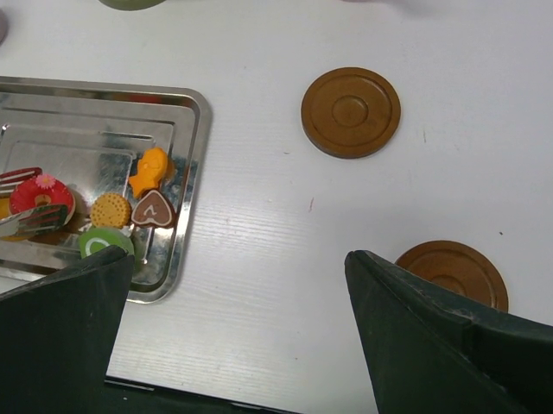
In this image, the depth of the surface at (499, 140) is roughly 42.0 cm.
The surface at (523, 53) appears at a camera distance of 44.1 cm.
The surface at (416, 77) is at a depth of 44.3 cm.
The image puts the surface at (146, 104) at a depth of 45.4 cm.
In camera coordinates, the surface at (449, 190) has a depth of 41.1 cm.
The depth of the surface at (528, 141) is 41.8 cm.
